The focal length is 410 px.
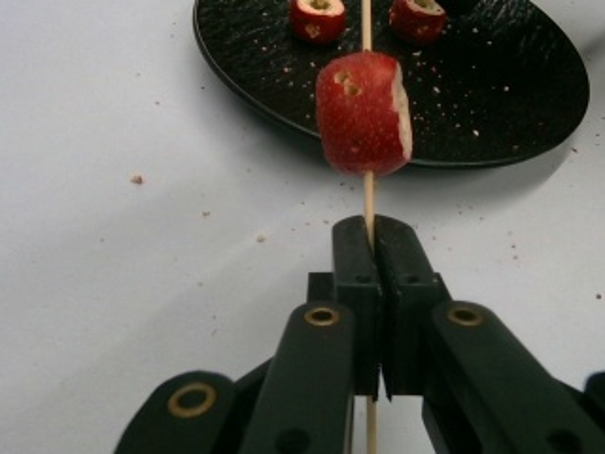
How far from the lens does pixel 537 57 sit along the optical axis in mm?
224

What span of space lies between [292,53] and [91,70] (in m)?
0.098

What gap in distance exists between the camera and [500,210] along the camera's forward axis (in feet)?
0.580

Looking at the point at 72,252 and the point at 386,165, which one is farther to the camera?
the point at 72,252

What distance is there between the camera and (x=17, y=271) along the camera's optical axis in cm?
14.3

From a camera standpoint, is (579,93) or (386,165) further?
(579,93)

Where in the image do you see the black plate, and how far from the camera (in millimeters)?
[511,104], 201 millimeters

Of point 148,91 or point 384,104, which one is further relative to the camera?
point 148,91

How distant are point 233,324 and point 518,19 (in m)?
0.248

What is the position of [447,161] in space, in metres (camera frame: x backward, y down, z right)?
(-0.159, -0.026, 0.057)

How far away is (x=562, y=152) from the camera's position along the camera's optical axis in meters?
0.204

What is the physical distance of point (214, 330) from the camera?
13.6 cm

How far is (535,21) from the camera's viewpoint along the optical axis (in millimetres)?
241

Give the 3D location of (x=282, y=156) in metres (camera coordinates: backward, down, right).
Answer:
(-0.184, -0.032, -0.009)

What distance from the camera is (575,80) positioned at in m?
0.207

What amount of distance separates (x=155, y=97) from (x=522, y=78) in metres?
0.191

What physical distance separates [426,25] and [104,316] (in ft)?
0.687

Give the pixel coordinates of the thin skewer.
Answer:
(369, 193)

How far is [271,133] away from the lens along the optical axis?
0.192m
